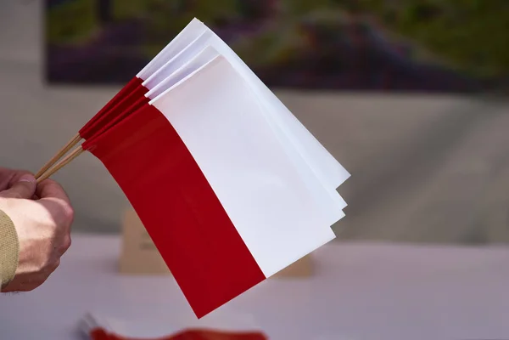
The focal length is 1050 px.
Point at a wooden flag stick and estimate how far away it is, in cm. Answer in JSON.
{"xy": [61, 164], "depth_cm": 107.8}
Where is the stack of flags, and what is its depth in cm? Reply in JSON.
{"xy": [215, 169], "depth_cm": 109.5}
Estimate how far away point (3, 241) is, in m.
0.995
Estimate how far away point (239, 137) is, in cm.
108.3
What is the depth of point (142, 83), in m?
1.088
